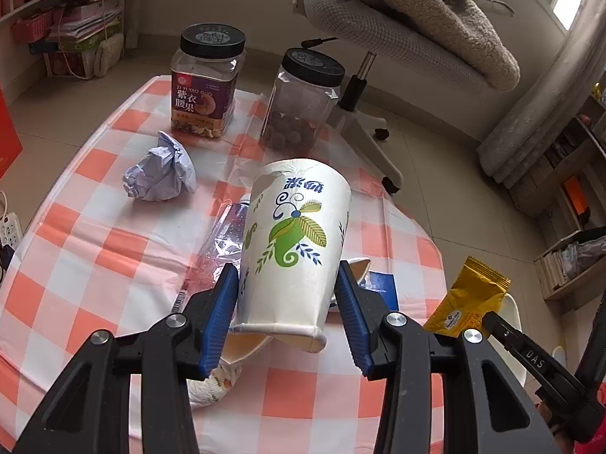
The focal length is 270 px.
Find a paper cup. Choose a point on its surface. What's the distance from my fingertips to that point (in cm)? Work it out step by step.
Where the fingertips would meet: at (285, 274), depth ≈ 13.1 cm
Paper cup: at (296, 246), depth ≈ 10.0 cm
Forward = object depth − fingertip depth = 10.0 − 13.1 = -3.1 cm
Right of the fingertips ≈ 0.4 cm
Down from the fingertips ≈ -1.9 cm
Straight-line distance = √(forward² + right² + down²) = √((-3.1)² + 0.4² + (-1.9)²) = 3.7 cm
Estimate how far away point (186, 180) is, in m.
0.30
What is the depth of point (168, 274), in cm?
26.9
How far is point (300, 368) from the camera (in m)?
0.25
